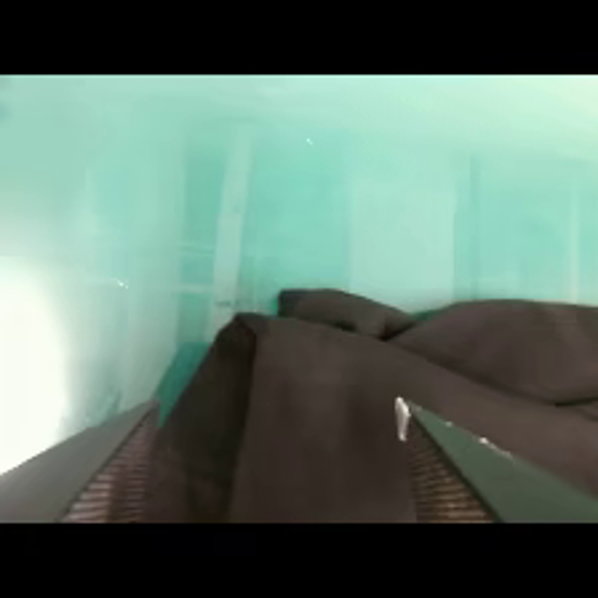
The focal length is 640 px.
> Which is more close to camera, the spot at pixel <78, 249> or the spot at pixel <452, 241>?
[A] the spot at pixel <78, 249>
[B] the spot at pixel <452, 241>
A
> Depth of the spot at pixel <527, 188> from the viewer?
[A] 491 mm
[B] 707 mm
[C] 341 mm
C
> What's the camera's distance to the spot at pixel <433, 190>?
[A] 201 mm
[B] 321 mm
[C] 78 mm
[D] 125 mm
B
